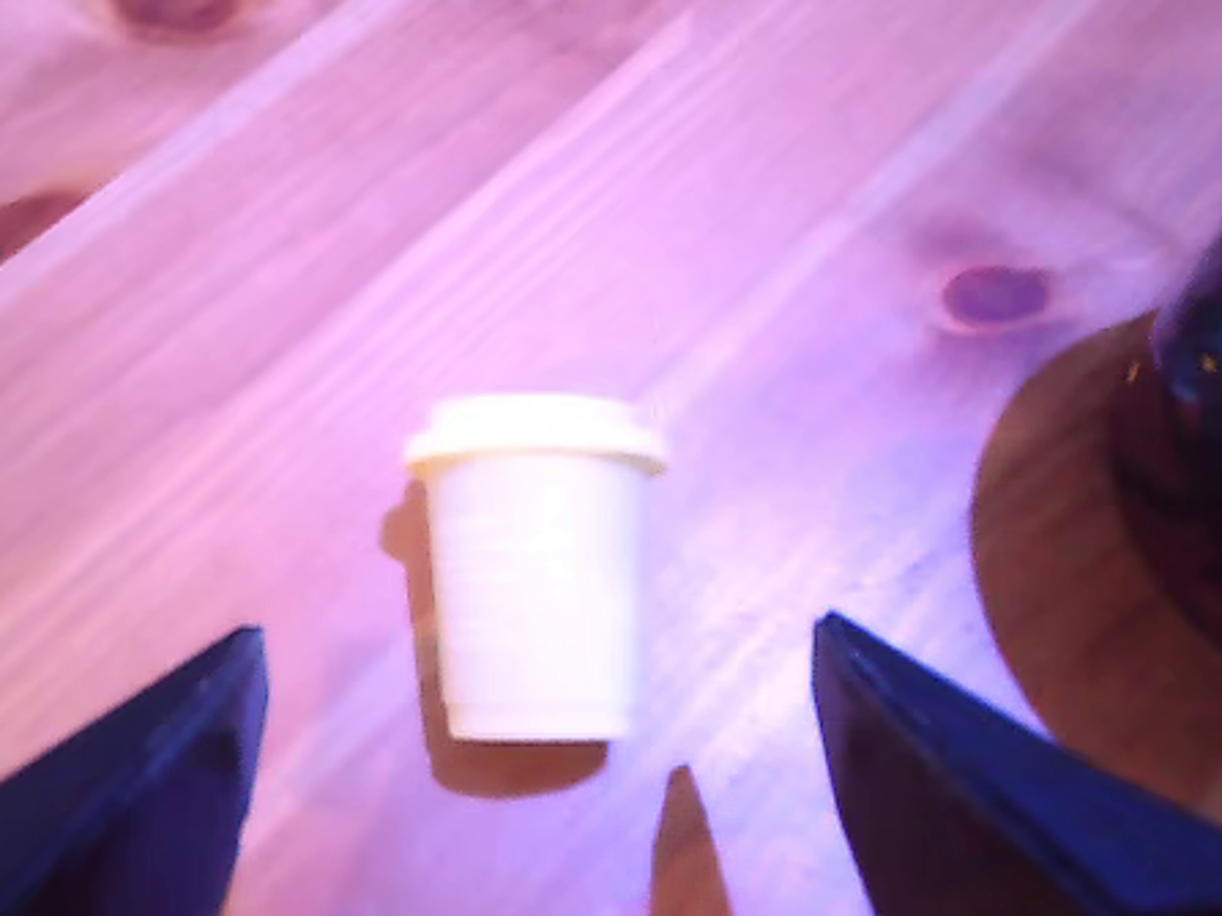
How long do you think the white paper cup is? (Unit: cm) Probably 4.3 cm.
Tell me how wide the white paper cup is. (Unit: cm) About 2.8 cm, judging by the image.
